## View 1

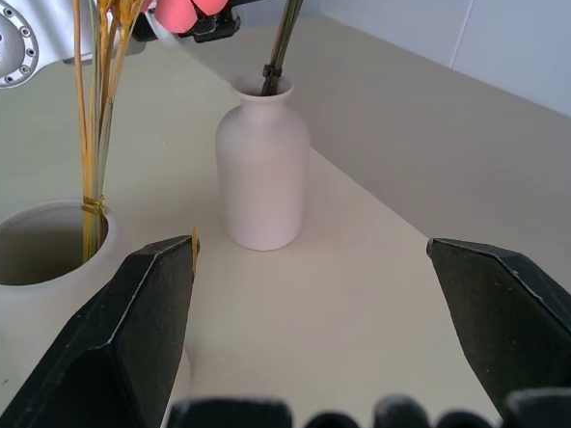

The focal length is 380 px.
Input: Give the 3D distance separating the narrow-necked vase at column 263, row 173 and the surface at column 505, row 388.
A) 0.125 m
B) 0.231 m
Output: B) 0.231 m
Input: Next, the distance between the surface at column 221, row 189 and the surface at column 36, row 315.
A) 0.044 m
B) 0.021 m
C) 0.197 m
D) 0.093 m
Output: C) 0.197 m
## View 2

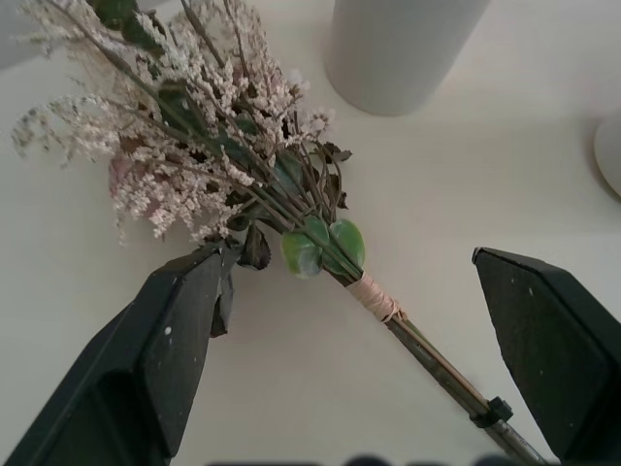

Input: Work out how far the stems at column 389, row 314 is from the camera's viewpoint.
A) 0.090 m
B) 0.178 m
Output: B) 0.178 m
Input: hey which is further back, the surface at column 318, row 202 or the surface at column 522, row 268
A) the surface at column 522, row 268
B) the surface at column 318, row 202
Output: B) the surface at column 318, row 202
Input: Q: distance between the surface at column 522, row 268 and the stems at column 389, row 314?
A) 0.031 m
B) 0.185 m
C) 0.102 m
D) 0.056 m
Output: C) 0.102 m
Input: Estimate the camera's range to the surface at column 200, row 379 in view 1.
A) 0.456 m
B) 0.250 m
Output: B) 0.250 m
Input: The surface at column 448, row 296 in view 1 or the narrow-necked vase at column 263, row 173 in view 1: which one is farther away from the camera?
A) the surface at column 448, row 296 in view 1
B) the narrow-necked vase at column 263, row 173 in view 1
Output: B) the narrow-necked vase at column 263, row 173 in view 1
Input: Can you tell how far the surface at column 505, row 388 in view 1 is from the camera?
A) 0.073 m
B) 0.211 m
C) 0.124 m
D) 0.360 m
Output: A) 0.073 m
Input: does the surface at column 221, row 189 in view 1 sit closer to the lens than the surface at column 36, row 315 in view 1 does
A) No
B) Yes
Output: A) No
